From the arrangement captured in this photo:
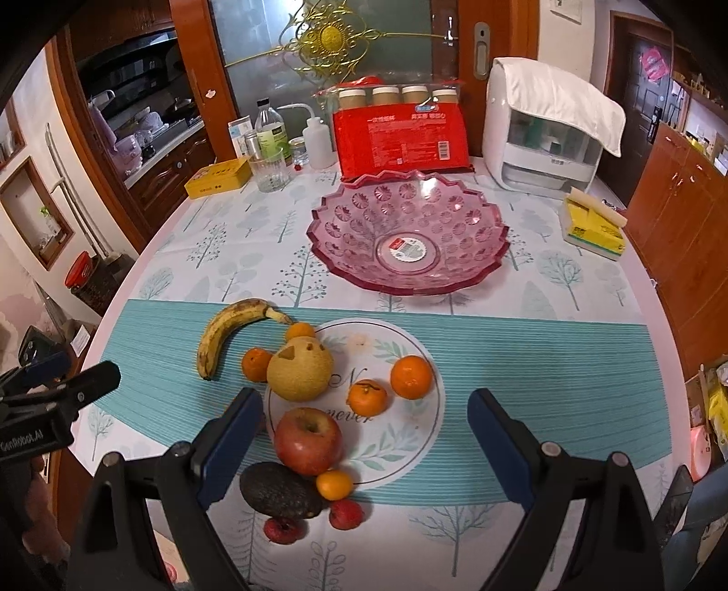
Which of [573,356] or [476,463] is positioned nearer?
[476,463]

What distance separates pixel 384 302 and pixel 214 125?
0.76m

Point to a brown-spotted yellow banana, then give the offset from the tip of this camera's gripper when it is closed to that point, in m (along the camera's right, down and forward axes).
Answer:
(223, 334), offset (-0.191, -0.007, 0.209)

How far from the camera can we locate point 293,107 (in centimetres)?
53.1

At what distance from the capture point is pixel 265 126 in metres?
0.54

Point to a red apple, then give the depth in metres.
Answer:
(308, 440), 0.224 metres

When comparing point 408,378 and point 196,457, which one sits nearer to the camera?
point 196,457

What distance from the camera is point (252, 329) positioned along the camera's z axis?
35.9 centimetres

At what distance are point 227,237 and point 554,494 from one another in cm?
58.0

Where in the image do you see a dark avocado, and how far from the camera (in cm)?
(279, 490), 20.0 cm

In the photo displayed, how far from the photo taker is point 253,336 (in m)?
0.35

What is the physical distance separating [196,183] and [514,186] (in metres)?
0.79

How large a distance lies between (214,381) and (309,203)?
0.38 metres

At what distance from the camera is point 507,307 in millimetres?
347

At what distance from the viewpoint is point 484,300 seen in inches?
14.00

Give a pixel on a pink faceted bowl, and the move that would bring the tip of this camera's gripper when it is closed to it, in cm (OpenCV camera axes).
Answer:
(406, 237), offset (6.7, -15.9, 30.5)

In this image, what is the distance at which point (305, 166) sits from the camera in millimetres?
625

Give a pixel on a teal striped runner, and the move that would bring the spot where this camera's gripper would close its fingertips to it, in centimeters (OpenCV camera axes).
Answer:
(537, 363), offset (21.6, 2.8, 16.8)

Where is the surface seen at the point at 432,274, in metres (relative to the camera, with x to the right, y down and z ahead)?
(0.095, -0.053, 0.379)

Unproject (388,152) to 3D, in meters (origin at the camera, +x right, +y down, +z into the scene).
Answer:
(0.047, -0.322, 0.493)

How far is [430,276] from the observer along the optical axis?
14.84 inches

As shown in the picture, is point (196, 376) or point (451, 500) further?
point (196, 376)
